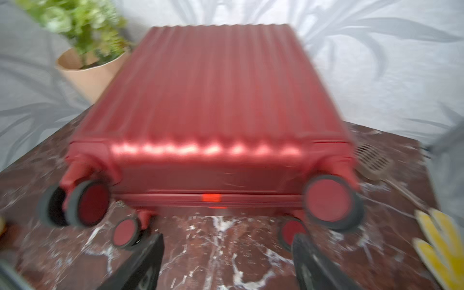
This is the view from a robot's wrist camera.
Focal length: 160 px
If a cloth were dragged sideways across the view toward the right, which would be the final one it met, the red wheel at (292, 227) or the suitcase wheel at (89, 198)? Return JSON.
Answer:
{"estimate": "the red wheel"}
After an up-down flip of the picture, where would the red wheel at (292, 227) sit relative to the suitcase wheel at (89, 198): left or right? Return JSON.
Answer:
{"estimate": "right"}
